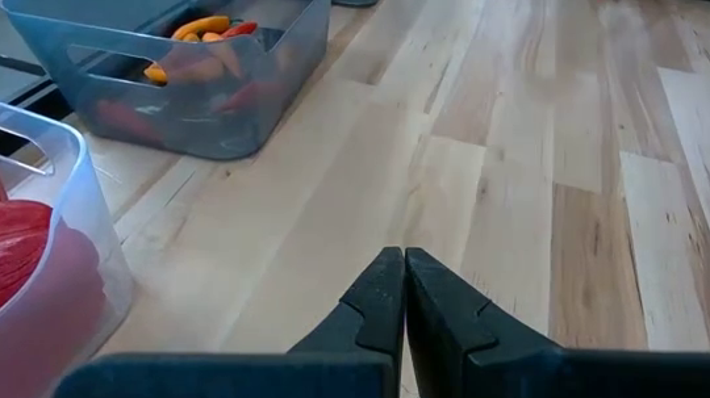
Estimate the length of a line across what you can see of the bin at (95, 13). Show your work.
Physical span ≈ 18.3 cm
Opposite edges: (37, 57), (321, 57)
Apparent span = 321 − 37 = 284 px
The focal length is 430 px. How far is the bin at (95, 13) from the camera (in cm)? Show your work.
Depth = focal length × physical span ÷ apparent span = 430 × 18.3 ÷ 284 = 27.7 cm
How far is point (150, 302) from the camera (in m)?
0.193
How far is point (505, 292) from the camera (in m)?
0.206
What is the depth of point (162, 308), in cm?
19.1
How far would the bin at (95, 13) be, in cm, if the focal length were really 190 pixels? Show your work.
Depth = focal length × physical span ÷ apparent span = 190 × 18.3 ÷ 284 = 12.2 cm
